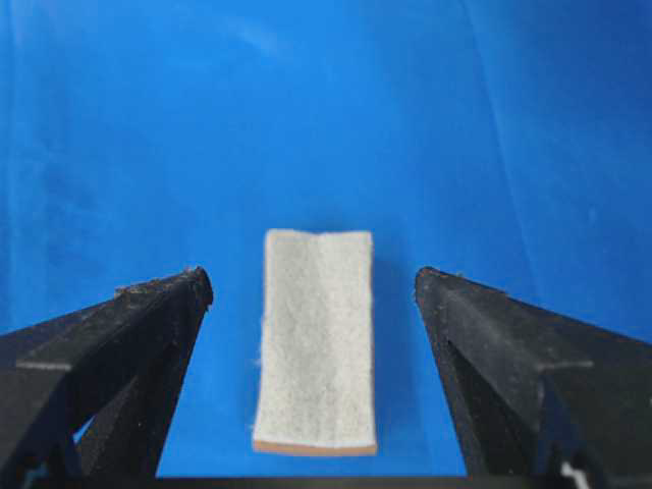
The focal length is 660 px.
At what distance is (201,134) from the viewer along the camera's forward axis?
1.276ft

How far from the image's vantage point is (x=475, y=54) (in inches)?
16.43

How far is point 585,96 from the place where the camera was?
0.406 m

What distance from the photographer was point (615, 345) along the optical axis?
93mm

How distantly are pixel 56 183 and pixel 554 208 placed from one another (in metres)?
0.283

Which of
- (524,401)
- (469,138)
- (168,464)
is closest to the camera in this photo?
(524,401)

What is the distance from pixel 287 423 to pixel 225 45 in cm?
24.1

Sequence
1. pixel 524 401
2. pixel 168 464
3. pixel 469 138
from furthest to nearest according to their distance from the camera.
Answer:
pixel 469 138, pixel 168 464, pixel 524 401

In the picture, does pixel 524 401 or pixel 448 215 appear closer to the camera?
pixel 524 401

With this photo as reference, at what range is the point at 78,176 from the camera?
1.238ft

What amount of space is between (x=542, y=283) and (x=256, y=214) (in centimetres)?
16.1

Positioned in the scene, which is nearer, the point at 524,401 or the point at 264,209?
the point at 524,401

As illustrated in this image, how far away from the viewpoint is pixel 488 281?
0.357 metres

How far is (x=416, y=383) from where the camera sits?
1.097 feet

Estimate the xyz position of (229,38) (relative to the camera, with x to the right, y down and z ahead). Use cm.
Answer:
(-5.8, -13.6, 41.8)

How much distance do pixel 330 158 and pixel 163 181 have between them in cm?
9.7

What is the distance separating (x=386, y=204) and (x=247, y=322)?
0.103m

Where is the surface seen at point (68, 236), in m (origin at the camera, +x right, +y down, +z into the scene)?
(-0.139, -0.009, 0.363)

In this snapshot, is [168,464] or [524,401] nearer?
[524,401]

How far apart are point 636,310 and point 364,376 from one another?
0.506 ft

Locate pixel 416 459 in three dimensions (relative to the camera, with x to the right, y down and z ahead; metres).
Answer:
(0.046, 0.100, 0.320)

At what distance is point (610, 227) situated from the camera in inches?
14.63

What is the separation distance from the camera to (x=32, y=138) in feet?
1.269
